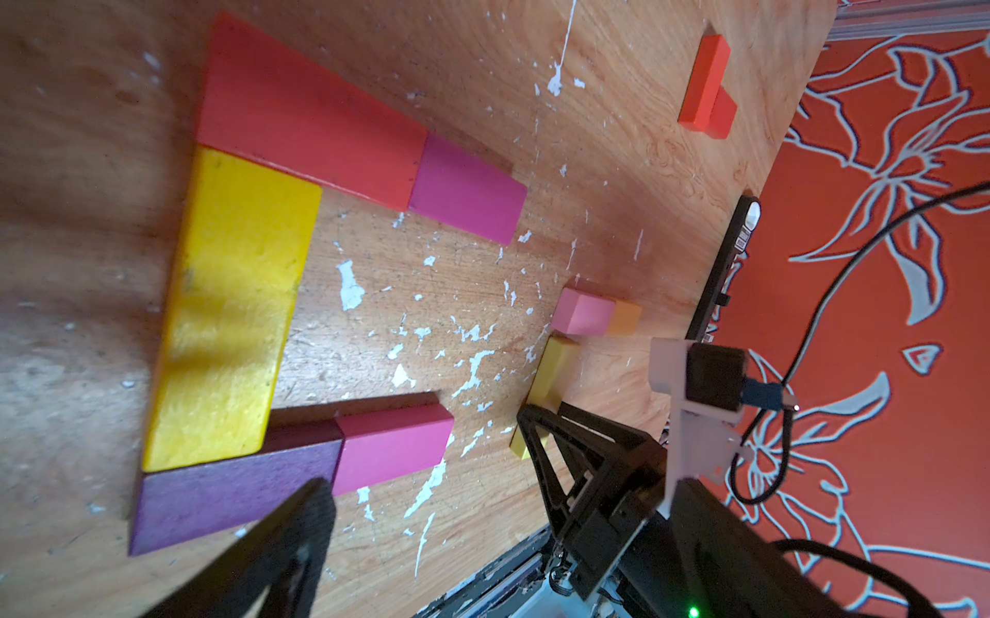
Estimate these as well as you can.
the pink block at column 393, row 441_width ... 1.2 inches
